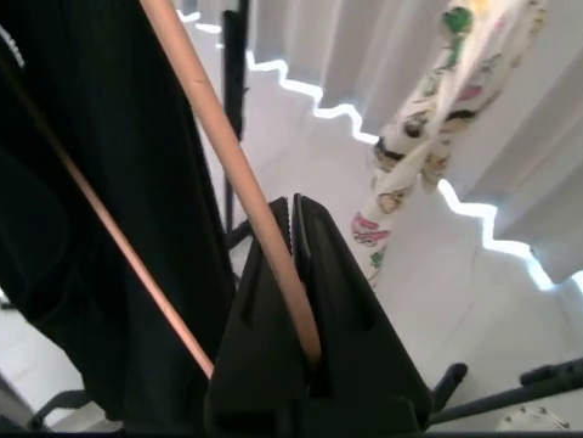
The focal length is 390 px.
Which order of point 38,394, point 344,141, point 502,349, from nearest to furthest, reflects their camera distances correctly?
point 38,394 → point 502,349 → point 344,141

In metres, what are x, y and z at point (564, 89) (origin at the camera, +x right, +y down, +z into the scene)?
(0.638, -0.304, 0.968)

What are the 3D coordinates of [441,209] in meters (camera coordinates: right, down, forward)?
(0.500, -0.031, 1.362)

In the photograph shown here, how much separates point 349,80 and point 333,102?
0.111 meters

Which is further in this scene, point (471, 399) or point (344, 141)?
point (344, 141)

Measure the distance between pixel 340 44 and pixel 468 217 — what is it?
2.319ft

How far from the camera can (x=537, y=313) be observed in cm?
122.8

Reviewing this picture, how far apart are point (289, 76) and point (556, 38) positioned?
903 millimetres

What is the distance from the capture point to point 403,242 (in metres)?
1.303

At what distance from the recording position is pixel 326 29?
51.65 inches

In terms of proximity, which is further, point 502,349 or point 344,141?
point 344,141

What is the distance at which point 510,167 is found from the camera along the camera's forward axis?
119.5 centimetres

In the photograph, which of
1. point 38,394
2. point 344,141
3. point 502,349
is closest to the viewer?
point 38,394

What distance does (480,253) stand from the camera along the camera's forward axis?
4.271 ft

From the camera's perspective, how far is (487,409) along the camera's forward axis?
0.762 meters

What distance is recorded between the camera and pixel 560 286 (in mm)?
1262

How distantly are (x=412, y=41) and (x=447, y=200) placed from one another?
20.89 inches

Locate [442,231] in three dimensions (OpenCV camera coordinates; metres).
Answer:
(0.491, 0.041, 1.329)

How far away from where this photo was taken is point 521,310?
1.228 metres

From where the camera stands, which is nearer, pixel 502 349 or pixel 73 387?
pixel 73 387

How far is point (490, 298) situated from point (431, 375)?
1.015ft

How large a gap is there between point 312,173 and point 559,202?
2.361 ft

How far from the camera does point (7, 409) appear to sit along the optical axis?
31.5cm
